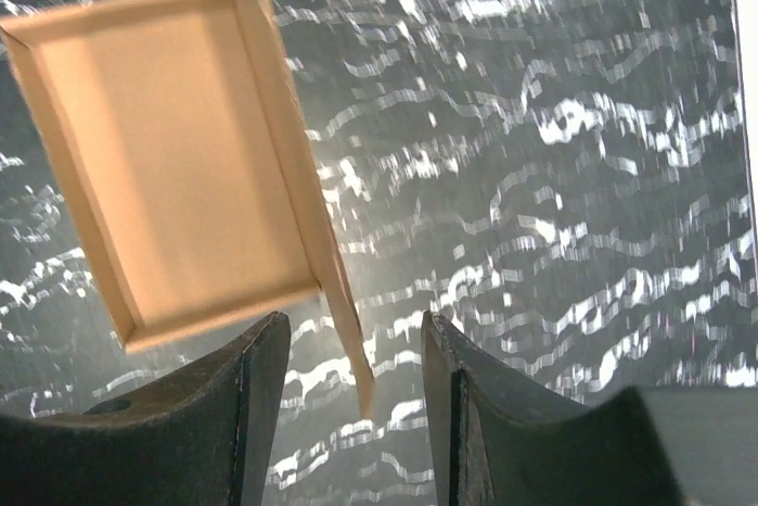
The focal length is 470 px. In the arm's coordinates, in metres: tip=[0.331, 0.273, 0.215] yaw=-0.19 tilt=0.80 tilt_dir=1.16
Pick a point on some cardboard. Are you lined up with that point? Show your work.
Cardboard: at (154, 76)
Going straight down, the gripper lands at: (302, 264)
Error right in the picture ≈ -0.093 m
Error up in the picture ≈ 0.125 m
Picture right, in the arm's axes = (cos(yaw), sin(yaw)) = (cos(-0.19), sin(-0.19)) = (0.982, -0.189)
Picture up, in the arm's axes = (-sin(yaw), cos(yaw)) = (0.189, 0.982)
Move = error right × picture right + error up × picture up = -0.093 × (0.982, -0.189) + 0.125 × (0.189, 0.982) = (-0.068, 0.140) m
Target = tip + move = (0.331, 0.273) + (-0.068, 0.140) = (0.263, 0.413) m
Distance to move = √((-0.068)² + 0.140²) = 0.156 m
Lined up (within 0.02 m)? 0.156 ≥ 0.02, so no
